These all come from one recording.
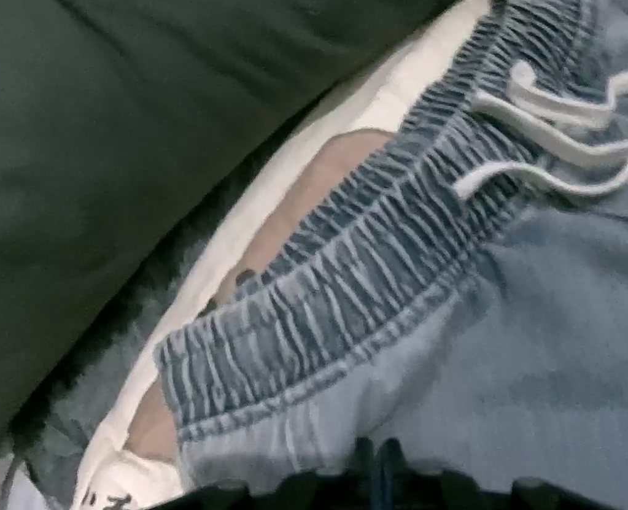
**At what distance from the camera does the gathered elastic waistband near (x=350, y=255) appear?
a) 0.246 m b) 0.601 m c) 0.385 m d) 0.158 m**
d

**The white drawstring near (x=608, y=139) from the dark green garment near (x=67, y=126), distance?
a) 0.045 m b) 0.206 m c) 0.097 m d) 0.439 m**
b

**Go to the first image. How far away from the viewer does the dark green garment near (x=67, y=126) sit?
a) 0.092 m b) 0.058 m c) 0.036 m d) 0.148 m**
d

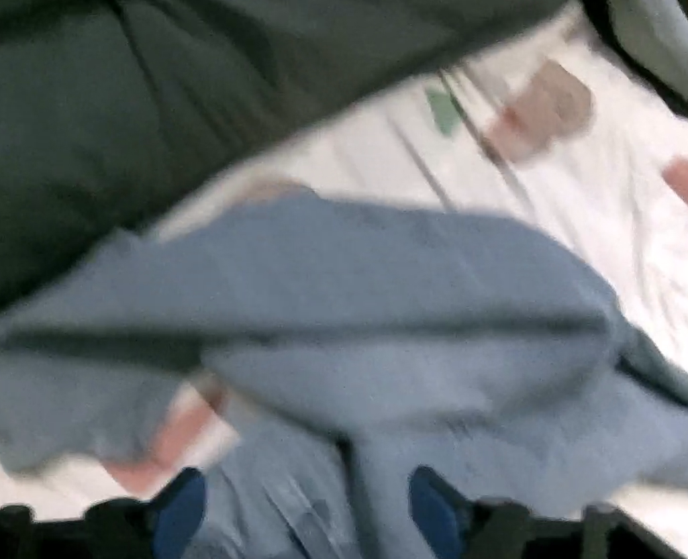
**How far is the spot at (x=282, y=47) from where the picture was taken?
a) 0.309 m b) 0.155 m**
a

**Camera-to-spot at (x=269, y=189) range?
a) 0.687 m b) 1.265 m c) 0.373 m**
c

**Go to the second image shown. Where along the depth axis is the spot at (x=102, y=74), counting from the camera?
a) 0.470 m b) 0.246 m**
b

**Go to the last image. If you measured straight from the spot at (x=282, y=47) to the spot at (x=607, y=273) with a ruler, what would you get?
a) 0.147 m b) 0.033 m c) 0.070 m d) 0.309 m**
d

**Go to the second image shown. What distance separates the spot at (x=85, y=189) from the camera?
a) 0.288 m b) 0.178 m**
a

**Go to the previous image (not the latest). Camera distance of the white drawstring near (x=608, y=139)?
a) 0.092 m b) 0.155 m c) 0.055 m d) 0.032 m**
b

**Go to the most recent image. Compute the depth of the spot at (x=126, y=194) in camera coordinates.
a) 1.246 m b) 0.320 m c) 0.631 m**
b

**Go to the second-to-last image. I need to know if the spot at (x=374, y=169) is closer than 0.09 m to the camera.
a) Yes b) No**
b

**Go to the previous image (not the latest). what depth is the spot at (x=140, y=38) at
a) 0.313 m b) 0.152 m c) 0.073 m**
b

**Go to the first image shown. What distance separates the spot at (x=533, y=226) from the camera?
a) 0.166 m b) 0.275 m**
a

